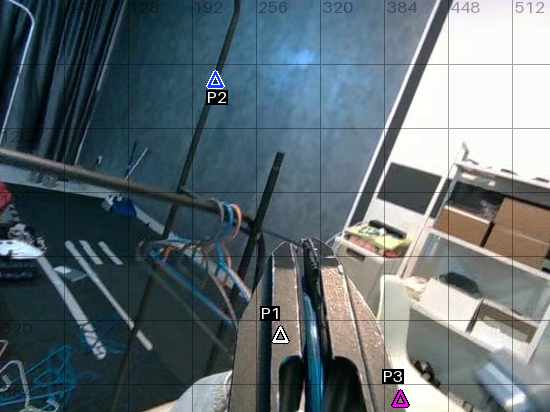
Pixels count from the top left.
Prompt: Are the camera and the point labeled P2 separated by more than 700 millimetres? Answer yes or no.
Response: yes

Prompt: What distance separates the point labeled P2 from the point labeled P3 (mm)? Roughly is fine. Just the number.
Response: 980

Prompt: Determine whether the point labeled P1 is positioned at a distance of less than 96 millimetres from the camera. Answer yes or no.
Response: yes

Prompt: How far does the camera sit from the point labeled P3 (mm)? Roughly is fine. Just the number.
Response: 67

